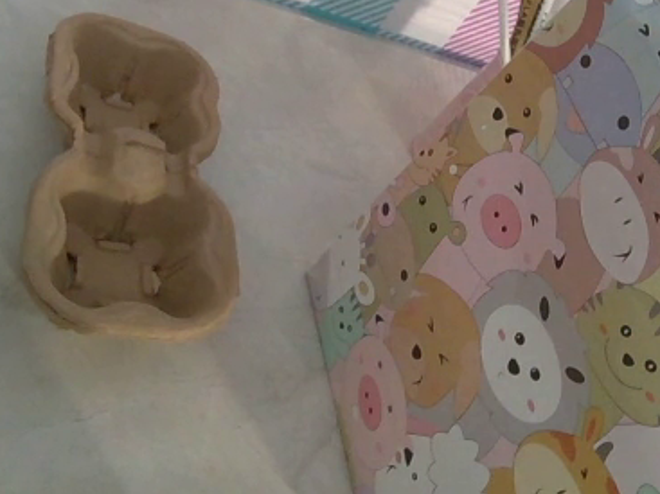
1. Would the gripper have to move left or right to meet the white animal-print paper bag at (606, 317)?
Right.
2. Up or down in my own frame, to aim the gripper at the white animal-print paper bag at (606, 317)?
Down.
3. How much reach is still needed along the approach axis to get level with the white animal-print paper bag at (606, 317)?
5.8in.
